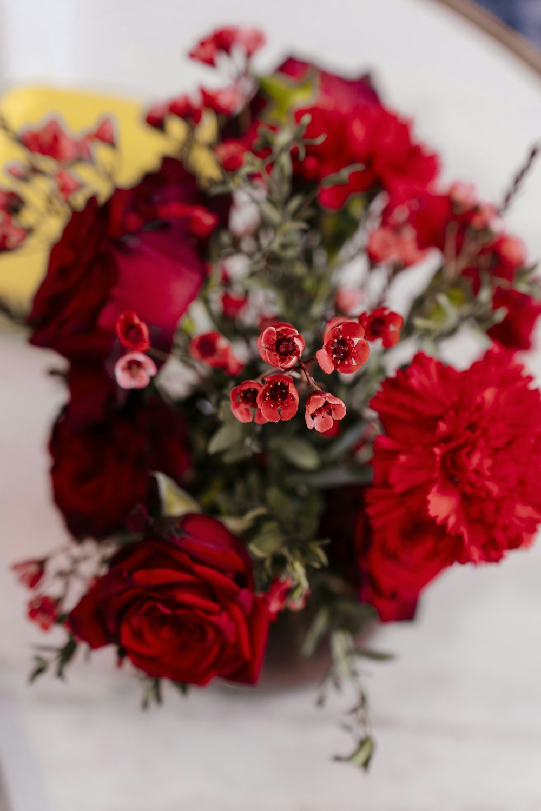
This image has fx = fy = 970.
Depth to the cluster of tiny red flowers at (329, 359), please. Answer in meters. Around 0.234 meters.
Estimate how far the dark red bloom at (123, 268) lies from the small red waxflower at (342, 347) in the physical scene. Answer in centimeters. It's about 8.3 centimeters.
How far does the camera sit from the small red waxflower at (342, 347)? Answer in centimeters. About 23.9 centimeters.
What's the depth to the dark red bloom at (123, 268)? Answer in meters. Depth: 0.287 meters.
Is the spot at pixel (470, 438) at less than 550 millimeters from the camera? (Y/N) Y
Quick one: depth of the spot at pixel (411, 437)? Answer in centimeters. It's roughly 26.4 centimeters from the lens.
